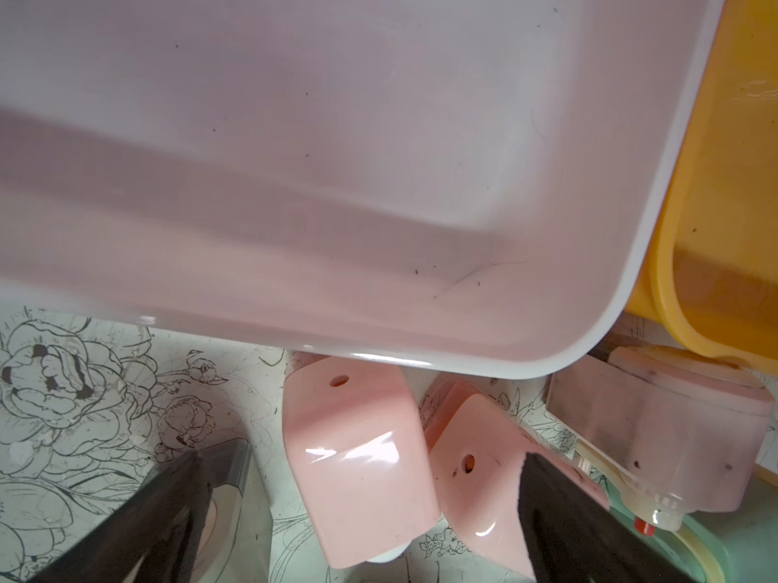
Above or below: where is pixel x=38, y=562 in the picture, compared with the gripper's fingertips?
below
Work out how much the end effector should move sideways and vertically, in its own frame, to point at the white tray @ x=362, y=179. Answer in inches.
left: 0.1, then up: 2.2
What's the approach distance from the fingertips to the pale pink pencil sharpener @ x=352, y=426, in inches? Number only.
0.9
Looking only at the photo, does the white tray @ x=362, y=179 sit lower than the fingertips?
no
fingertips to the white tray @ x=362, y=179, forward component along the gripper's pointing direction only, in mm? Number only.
121
